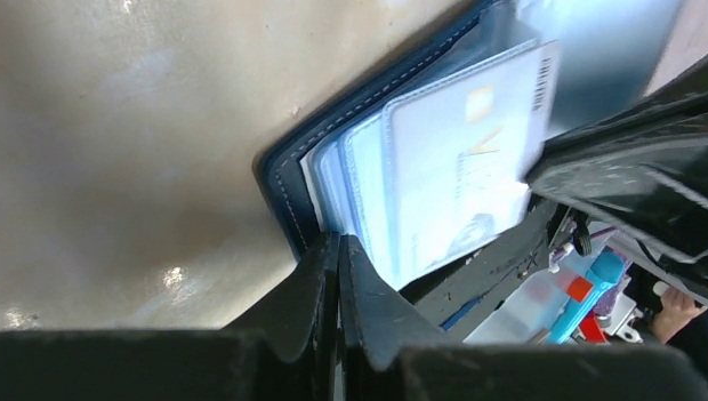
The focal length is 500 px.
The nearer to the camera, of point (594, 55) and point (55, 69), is point (55, 69).
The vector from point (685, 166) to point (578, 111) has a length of 3.9 centimetres.
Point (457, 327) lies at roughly 34.8 centimetres from the camera.
